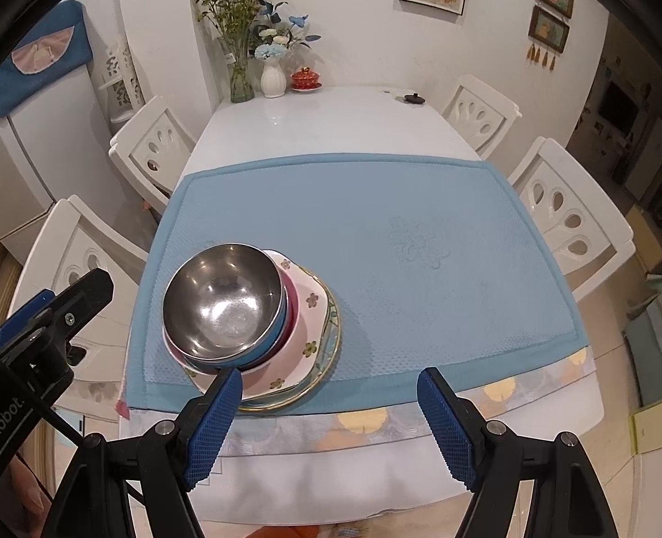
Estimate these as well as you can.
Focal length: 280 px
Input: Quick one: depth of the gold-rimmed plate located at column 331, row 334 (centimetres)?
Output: 28.8 cm
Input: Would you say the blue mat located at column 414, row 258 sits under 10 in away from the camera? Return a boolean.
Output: False
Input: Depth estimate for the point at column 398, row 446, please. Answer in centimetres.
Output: 25.1 cm
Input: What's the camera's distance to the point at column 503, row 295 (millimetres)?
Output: 362 mm
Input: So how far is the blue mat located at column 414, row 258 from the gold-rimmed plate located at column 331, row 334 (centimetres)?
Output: 18.6 cm
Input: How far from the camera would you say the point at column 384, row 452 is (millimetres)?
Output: 247 mm
